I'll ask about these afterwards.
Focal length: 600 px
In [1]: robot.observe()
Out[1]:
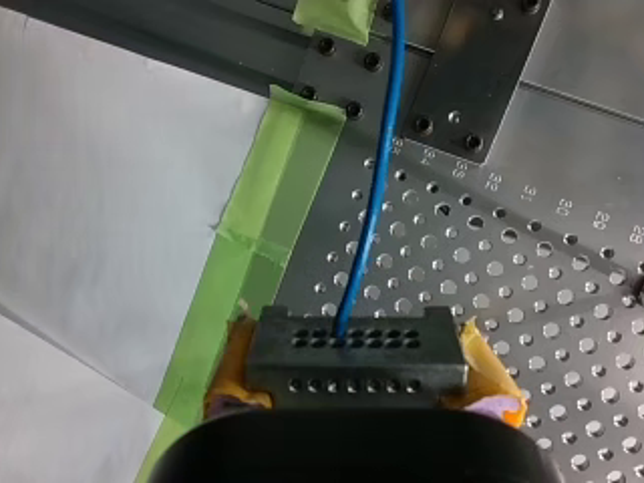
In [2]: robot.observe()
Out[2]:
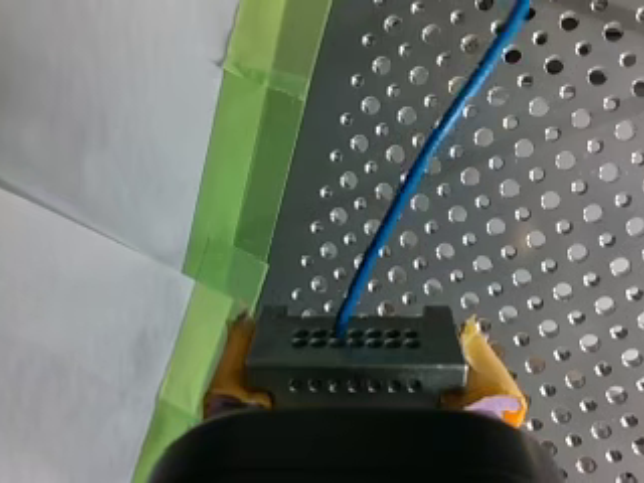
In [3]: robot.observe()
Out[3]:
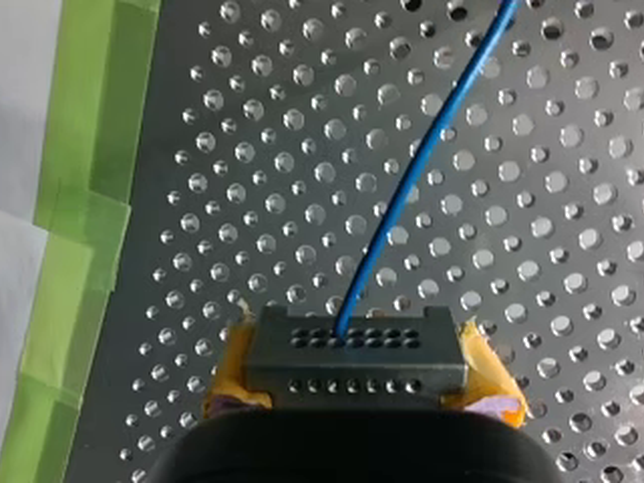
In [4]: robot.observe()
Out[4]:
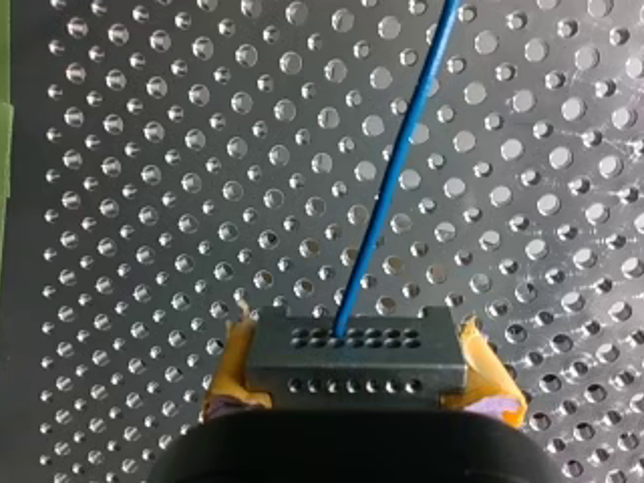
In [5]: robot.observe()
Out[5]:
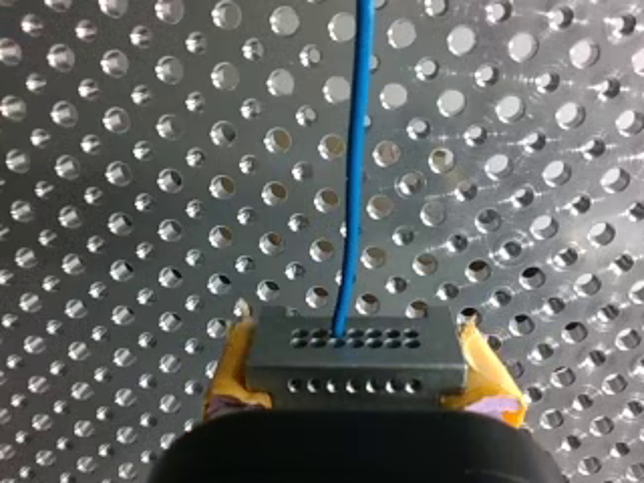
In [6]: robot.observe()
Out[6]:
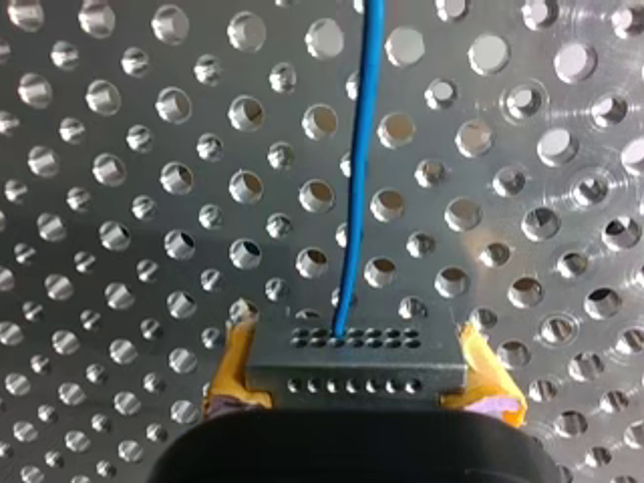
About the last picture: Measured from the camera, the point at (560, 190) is fifteen centimetres away.
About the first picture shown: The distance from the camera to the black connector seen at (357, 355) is eleven centimetres.
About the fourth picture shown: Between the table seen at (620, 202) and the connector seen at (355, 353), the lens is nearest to the connector.
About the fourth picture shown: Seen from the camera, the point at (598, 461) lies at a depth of twenty-eight centimetres.
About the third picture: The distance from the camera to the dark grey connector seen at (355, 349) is eleven centimetres.
